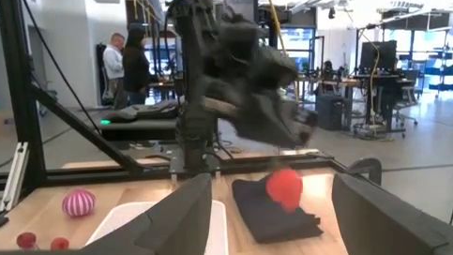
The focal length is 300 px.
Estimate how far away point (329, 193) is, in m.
0.657
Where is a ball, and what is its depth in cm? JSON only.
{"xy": [78, 201], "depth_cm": 56.1}
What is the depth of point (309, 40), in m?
5.213
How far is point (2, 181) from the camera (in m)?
0.675
